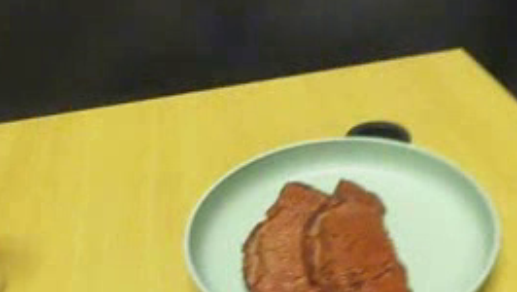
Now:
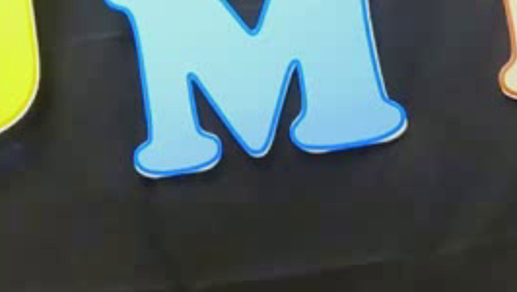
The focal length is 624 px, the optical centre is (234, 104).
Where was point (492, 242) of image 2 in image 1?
out of view
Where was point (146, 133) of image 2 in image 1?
out of view
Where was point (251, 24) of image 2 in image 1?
out of view
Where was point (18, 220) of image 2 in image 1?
out of view
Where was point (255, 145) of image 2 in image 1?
out of view
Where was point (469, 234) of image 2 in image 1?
out of view
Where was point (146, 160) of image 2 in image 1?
out of view
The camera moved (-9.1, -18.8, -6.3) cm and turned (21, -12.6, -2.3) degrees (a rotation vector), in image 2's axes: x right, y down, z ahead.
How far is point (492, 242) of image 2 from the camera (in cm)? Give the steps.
Same point in image 1: out of view, so can't triangulate
Depth ~ 70.7 cm
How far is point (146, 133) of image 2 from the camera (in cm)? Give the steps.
Same point in image 1: out of view, so can't triangulate
Depth ~ 76.0 cm
